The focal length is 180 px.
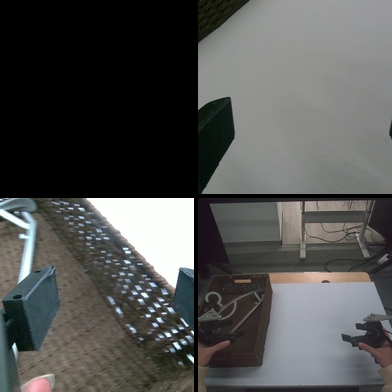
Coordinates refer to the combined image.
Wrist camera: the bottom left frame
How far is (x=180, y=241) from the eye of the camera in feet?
1.185

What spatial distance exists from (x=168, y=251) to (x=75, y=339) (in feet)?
0.813

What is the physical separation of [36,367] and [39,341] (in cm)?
14.3

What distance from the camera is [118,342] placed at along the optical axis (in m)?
0.235

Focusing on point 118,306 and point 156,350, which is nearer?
point 156,350

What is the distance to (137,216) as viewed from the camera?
1.252 feet

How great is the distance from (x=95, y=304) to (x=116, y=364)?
0.089 m

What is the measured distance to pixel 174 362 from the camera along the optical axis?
18.7cm

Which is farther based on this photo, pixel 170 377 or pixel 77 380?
pixel 77 380

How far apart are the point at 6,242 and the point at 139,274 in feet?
0.784

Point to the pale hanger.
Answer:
(27, 247)

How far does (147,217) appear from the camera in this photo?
385 mm

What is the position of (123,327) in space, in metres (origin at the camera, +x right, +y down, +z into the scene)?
(0.037, 0.045, 0.246)

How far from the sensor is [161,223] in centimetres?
38.2

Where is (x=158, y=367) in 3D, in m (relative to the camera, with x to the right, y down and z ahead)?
(0.079, 0.094, 0.223)

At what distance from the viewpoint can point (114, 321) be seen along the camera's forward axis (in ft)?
0.820

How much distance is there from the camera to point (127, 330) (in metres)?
0.243

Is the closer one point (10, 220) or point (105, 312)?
point (105, 312)
